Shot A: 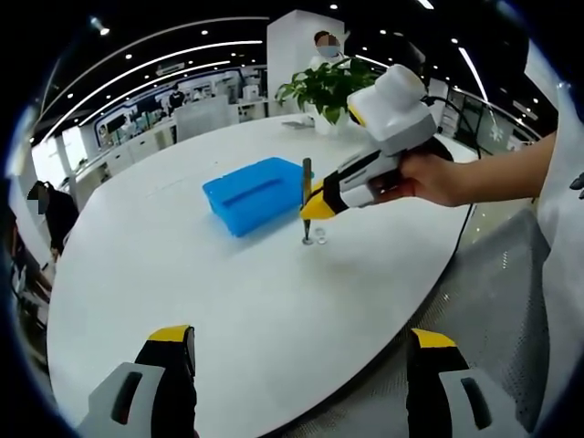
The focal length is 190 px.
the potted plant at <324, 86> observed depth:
0.52 meters
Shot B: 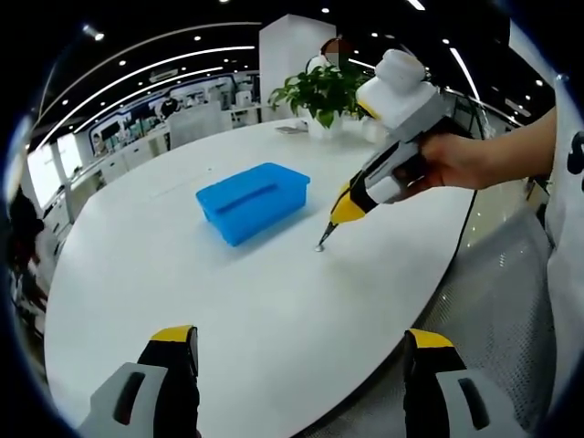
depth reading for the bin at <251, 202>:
0.36 meters
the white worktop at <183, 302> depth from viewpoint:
0.20 meters
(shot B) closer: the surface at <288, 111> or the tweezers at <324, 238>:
The tweezers at <324, 238>
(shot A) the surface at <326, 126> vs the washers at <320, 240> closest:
The washers at <320, 240>
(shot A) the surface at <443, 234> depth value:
0.29 meters
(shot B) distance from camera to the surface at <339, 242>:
0.28 meters
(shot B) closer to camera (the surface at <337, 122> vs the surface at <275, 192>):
The surface at <275, 192>
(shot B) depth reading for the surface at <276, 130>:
0.84 meters
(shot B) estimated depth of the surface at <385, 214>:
0.33 meters
